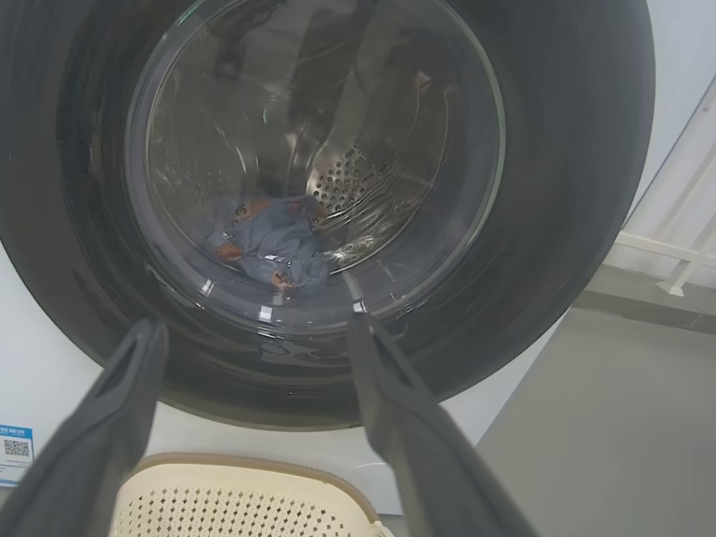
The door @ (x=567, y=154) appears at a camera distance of 34.6cm.
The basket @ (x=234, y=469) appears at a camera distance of 46.2cm.
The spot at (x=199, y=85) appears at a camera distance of 31.4cm.
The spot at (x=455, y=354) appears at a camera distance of 41.5cm.
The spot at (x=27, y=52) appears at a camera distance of 22.7cm.
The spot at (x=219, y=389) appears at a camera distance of 37.8cm.
